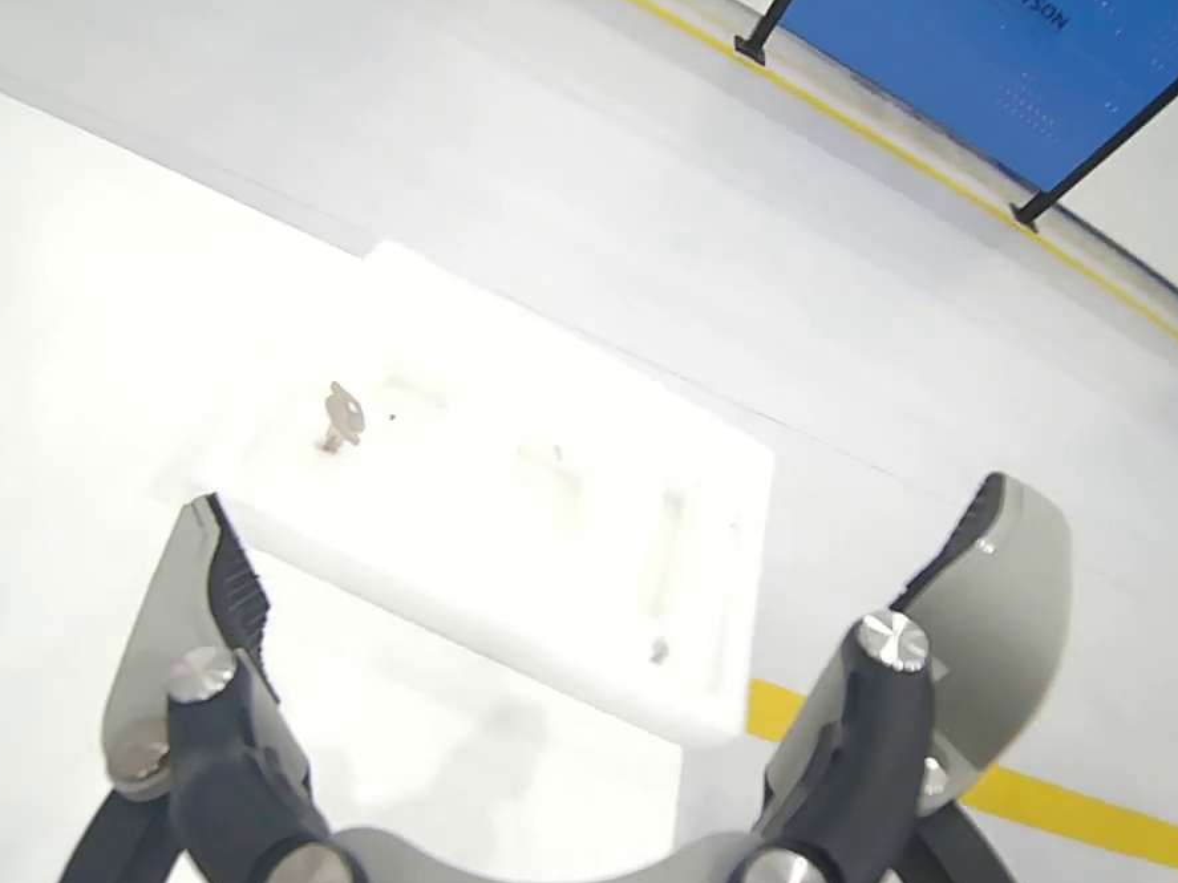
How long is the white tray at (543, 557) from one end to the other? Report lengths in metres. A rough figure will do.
Somewhere around 0.30 metres.

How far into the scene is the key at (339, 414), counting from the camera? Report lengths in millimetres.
That's 316 millimetres.

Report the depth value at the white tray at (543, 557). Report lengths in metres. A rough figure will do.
0.34 metres.

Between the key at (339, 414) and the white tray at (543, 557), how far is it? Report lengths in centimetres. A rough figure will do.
Best guess: 13 centimetres.

